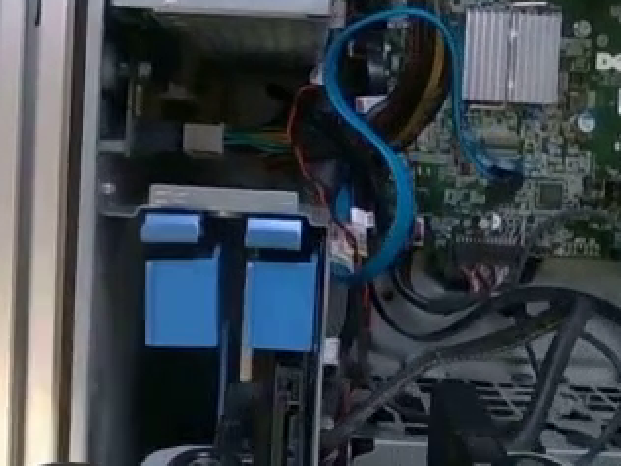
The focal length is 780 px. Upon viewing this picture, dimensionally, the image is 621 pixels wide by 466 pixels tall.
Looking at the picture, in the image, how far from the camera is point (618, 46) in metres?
0.357

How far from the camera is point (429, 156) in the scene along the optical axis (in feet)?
1.190

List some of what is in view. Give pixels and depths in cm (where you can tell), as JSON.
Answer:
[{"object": "blue wire", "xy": [374, 146]}, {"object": "disk", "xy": [291, 465], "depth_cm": 24.7}]

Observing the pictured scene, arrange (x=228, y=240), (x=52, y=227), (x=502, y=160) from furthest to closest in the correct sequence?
1. (x=52, y=227)
2. (x=502, y=160)
3. (x=228, y=240)

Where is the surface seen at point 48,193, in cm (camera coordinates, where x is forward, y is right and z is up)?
(38.6, -13.2, 2.0)

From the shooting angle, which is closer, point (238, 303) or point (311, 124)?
point (238, 303)

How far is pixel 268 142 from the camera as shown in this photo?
29.8 centimetres

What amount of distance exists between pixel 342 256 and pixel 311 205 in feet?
0.219

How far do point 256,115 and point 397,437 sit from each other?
0.155 m

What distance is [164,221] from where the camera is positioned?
229 mm

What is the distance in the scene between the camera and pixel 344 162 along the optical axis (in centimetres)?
30.9

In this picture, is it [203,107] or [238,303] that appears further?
[203,107]

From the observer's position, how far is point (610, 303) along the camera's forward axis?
38.3 cm

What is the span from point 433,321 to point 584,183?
3.78 inches

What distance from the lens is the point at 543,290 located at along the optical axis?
1.220 feet

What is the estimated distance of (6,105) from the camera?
381 millimetres

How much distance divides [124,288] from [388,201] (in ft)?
0.350

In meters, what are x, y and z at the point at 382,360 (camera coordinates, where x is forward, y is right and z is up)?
(0.383, 0.034, -0.061)
